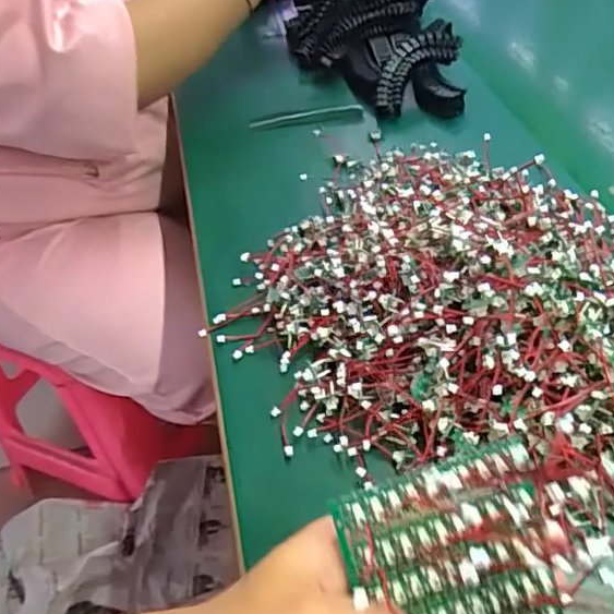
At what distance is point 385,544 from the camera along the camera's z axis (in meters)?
0.25

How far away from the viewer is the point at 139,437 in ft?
3.06

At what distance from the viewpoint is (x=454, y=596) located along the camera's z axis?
0.25 metres

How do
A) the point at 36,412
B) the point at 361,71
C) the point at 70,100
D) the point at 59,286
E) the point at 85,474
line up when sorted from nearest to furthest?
the point at 70,100
the point at 361,71
the point at 59,286
the point at 85,474
the point at 36,412

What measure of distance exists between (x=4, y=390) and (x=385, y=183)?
95.1cm

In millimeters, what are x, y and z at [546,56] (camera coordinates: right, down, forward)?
(485, -506, 1231)

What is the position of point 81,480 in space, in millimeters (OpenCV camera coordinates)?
(-368, 283, 1044)

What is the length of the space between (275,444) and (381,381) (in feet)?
0.33

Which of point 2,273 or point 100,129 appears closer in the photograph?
point 100,129

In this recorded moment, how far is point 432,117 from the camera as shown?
56.1cm

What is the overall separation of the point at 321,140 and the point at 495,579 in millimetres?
426

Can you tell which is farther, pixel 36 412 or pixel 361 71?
pixel 36 412

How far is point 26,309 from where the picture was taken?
66.2 centimetres

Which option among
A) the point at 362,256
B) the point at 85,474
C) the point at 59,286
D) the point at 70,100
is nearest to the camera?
the point at 362,256

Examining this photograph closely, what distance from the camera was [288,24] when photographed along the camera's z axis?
730 mm

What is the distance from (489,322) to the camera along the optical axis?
1.075ft

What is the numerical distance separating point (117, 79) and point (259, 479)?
0.35 m

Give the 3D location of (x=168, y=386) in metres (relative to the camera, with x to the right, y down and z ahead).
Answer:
(-0.140, 0.081, 0.645)

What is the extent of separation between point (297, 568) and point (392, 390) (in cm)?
12.6

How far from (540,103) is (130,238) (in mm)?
893

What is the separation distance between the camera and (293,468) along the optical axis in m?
0.42

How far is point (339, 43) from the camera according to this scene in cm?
63.0

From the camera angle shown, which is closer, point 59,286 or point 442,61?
point 442,61
